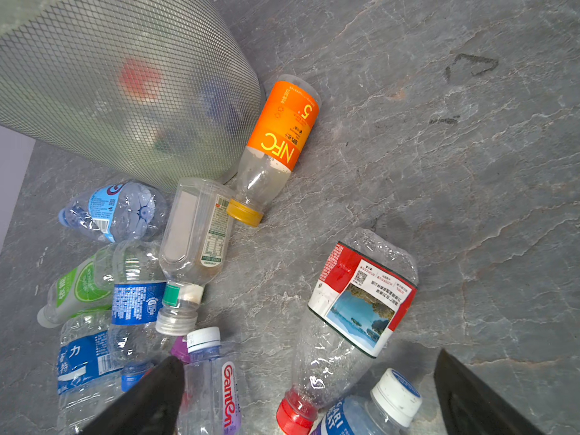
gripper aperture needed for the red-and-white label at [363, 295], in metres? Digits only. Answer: 0.075
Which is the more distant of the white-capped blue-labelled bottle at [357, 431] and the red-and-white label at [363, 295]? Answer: red-and-white label
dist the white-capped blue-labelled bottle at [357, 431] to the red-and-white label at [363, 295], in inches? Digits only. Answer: 3.5
